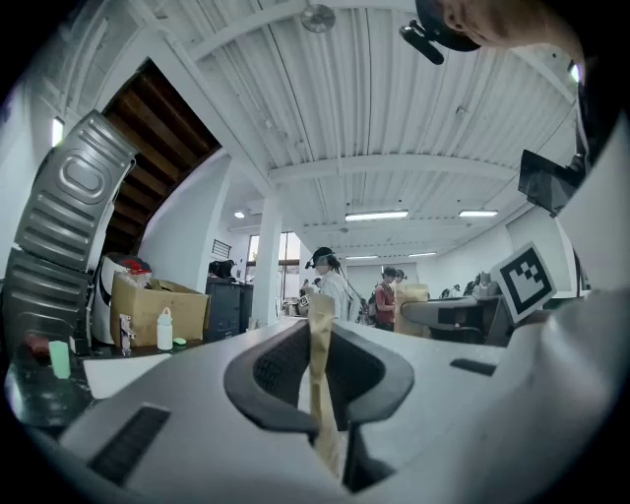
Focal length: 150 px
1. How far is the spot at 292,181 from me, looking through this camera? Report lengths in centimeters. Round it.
about 228 cm
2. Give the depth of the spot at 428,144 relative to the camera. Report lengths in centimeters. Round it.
about 144 cm
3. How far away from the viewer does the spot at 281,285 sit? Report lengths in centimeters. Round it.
about 462 cm
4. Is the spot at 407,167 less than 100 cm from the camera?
no
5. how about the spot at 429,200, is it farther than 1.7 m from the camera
yes
